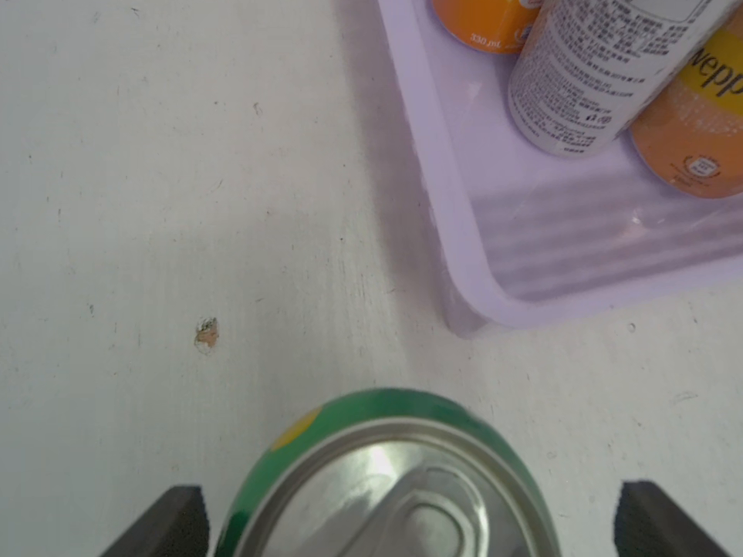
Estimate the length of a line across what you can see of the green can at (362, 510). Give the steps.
Real size ~ 5.3 cm
Edges: (230, 510), (548, 510)
Apparent size = 548 - 230 = 318 px
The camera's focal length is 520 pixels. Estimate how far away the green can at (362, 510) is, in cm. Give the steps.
Depth = focal length * real size / apparent size = 520 * 5.3 / 318 = 8.7 cm
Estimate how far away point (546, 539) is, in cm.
8.5
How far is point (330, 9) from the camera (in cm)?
25.9
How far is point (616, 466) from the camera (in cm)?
20.0
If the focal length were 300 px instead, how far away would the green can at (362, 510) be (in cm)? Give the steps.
Depth = focal length * real size / apparent size = 300 * 5.3 / 318 = 5.0 cm
